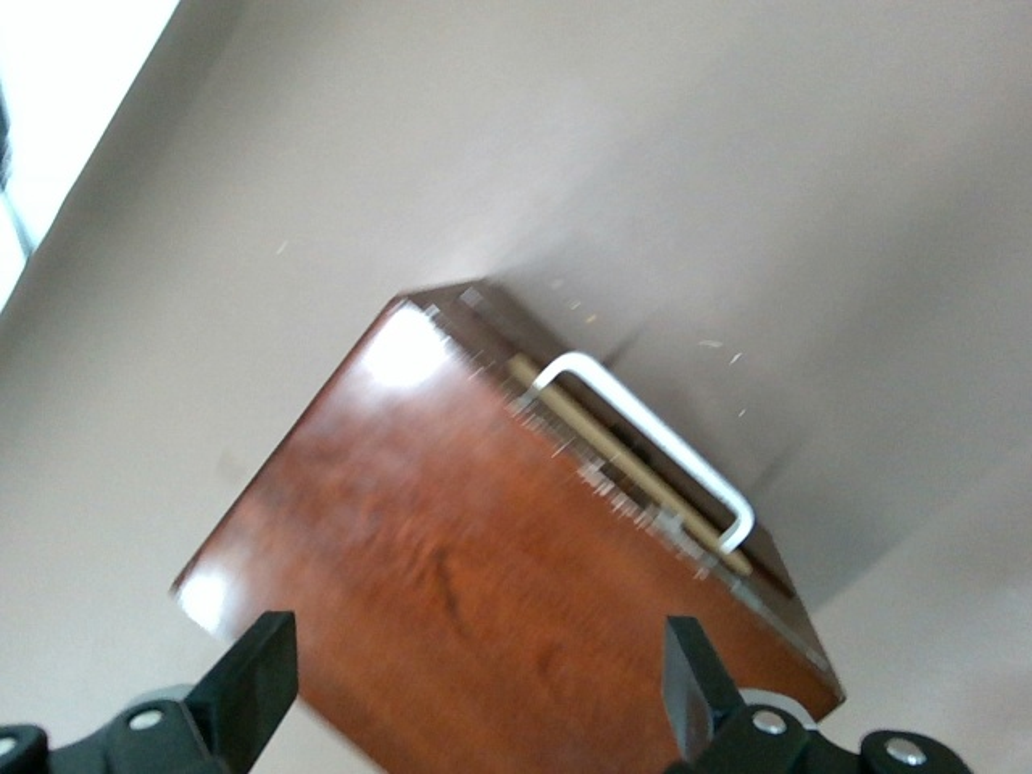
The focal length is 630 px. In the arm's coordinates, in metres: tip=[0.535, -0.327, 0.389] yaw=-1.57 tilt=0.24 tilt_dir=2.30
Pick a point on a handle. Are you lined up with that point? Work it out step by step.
Handle: pixel (578, 363)
Spot straight below the gripper: (576, 390)
Error right in the image ≈ 0.003 m
Error up in the image ≈ 0.024 m
Image right, in the arm's axes = (cos(yaw), sin(yaw)) = (cos(-1.57), sin(-1.57)) = (0.001, -1.000)
Image up, in the arm's axes = (-sin(yaw), cos(yaw)) = (1.000, 0.001)
Move = error right · image right + error up · image up = 0.003 · (0.001, -1.000) + 0.024 · (1.000, 0.001) = (0.024, -0.003) m
Target = tip + move = (0.535, -0.327) + (0.024, -0.003) = (0.559, -0.330) m
Distance to move = √(0.024² + (-0.003)²) = 0.024 m
Lined up (within 0.02 m)? 0.024 ≥ 0.02, so no
